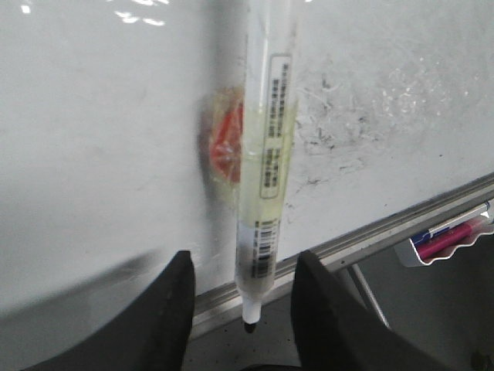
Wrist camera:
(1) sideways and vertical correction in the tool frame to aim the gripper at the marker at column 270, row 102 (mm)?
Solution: right by 7, up by 52
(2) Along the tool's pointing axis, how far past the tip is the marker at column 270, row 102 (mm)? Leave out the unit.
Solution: 10
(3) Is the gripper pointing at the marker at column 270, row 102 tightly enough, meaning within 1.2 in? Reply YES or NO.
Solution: NO
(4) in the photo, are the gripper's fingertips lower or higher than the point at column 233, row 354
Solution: higher
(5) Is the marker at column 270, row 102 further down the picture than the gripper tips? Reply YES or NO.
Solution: NO
